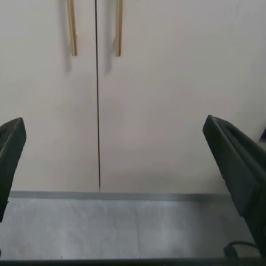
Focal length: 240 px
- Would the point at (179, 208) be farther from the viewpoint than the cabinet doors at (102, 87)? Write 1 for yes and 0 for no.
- 1
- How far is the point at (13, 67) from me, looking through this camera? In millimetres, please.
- 475 millimetres.
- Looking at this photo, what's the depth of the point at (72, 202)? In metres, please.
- 0.873 metres.
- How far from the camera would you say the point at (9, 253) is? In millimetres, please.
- 704 millimetres.
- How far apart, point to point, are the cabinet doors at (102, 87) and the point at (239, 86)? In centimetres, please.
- 30.2 centimetres.
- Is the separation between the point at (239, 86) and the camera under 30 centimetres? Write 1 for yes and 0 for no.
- 0
